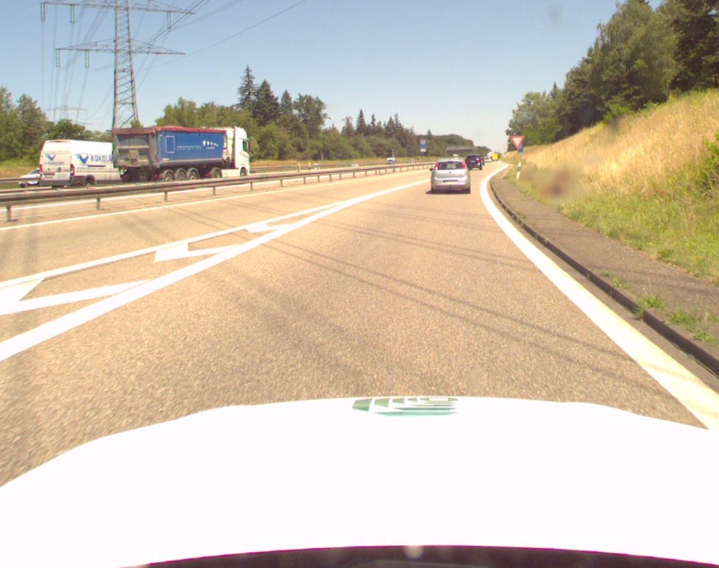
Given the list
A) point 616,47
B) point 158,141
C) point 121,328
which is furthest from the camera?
point 616,47

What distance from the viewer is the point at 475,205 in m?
20.3

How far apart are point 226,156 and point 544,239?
3258cm

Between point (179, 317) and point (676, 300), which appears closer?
point (676, 300)

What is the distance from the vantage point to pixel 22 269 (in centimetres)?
958

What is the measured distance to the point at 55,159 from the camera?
32.4 metres

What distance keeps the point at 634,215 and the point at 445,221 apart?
174 inches

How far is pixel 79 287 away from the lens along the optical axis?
312 inches

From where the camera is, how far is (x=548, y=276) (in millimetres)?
8281

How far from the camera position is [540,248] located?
425 inches

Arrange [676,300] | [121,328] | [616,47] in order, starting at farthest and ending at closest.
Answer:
[616,47] > [121,328] > [676,300]

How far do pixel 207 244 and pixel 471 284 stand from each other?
5.85 metres

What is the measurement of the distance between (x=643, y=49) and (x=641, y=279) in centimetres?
6026

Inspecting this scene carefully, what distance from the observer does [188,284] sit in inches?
316

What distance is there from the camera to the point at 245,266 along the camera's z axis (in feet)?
30.6

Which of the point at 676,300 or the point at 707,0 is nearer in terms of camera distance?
the point at 676,300

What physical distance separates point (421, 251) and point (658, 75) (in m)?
56.3

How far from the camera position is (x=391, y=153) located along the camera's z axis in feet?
219

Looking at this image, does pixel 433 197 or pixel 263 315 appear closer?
pixel 263 315

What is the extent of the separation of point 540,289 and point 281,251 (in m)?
4.78

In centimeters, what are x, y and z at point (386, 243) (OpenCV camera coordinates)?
(50, -73, 1162)

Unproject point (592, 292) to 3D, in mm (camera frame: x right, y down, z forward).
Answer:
(2642, 72, 7352)

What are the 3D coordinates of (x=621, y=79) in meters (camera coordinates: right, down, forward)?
(25.94, -19.76, 60.29)
